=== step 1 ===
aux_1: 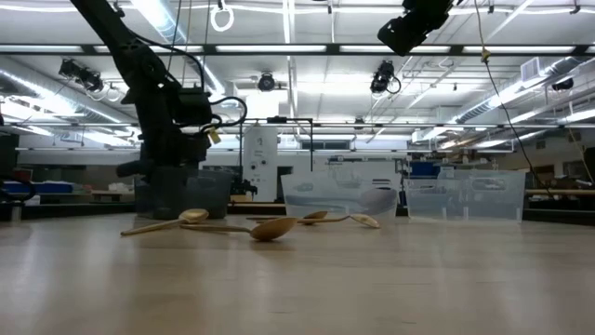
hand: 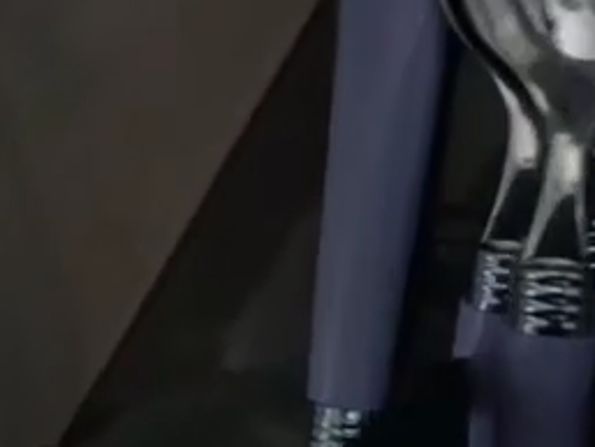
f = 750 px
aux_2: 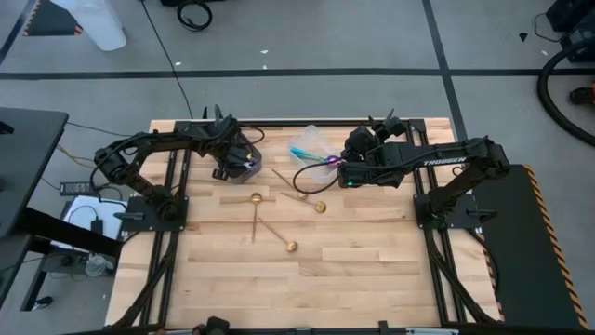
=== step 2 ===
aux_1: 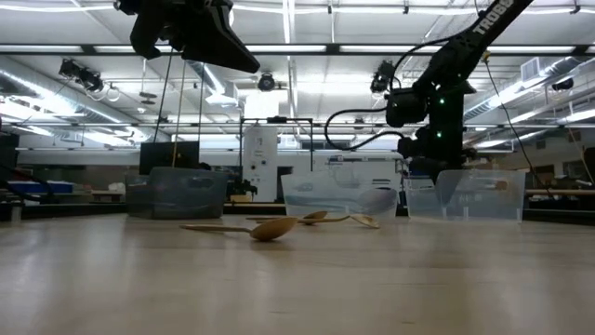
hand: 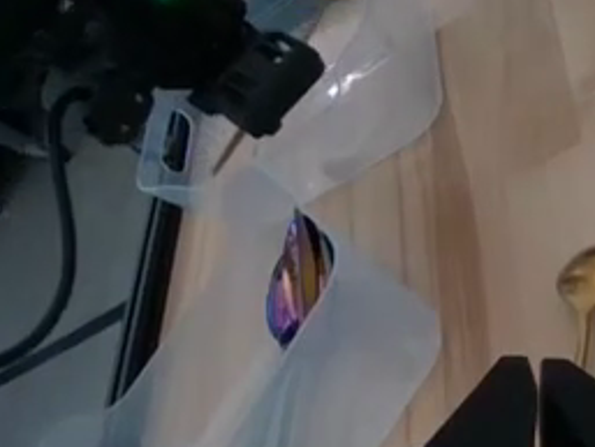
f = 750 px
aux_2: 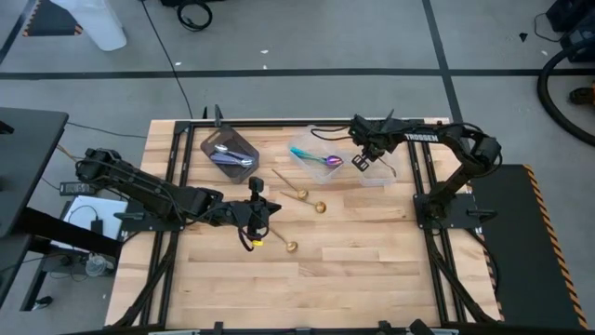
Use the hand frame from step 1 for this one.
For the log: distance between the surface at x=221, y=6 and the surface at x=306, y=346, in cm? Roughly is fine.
I'd say 6 cm.

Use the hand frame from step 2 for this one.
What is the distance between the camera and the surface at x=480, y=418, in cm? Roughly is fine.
Somewhere near 8 cm.

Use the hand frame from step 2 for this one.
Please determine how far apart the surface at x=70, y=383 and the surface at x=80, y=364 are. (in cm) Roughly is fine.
Somewhere around 6 cm.

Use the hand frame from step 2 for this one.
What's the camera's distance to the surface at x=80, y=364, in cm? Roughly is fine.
Depth: 262 cm.

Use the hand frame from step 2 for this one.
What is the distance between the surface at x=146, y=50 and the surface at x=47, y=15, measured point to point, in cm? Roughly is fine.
Looks like 5 cm.

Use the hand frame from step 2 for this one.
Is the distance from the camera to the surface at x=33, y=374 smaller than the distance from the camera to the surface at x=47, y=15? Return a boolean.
False

